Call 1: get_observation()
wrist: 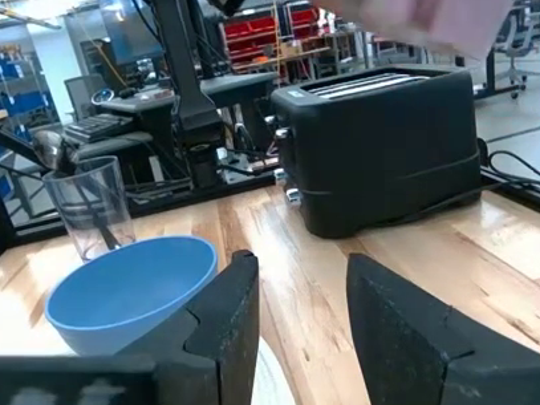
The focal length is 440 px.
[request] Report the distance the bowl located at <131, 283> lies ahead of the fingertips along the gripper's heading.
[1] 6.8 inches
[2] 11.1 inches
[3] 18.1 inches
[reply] 2
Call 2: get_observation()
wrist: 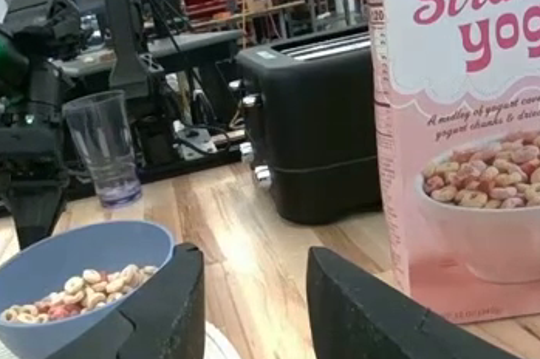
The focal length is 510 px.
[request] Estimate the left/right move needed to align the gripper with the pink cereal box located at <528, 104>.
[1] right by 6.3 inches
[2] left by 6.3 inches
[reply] 1
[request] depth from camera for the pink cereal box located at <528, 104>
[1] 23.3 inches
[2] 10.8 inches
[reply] 2
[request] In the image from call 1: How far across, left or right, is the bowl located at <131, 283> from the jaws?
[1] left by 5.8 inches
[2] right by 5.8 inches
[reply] 1
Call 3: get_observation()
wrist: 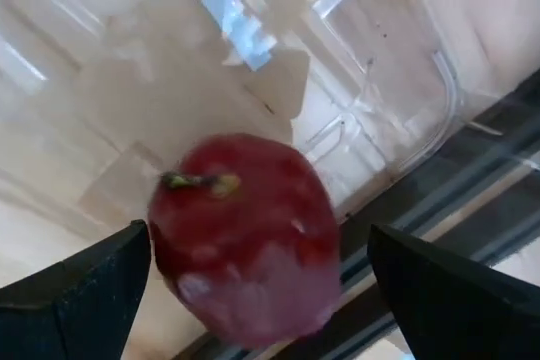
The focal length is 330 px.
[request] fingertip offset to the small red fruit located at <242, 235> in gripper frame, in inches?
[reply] Left by 0.3 inches, up by 0.2 inches, back by 0.4 inches.
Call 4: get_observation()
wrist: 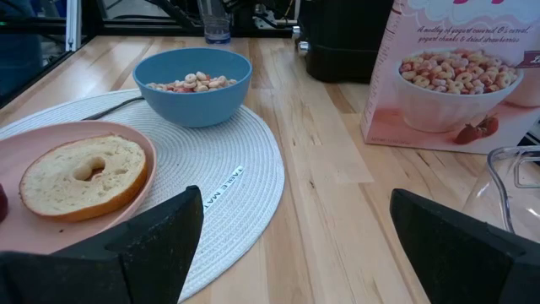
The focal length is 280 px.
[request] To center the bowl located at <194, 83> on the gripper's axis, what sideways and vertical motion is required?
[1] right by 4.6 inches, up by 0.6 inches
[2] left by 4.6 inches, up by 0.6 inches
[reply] 2
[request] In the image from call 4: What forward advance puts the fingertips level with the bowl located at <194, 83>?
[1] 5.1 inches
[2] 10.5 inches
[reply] 2
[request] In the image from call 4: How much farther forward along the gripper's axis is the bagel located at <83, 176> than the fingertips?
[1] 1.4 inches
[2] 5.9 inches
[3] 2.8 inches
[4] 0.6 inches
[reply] 2
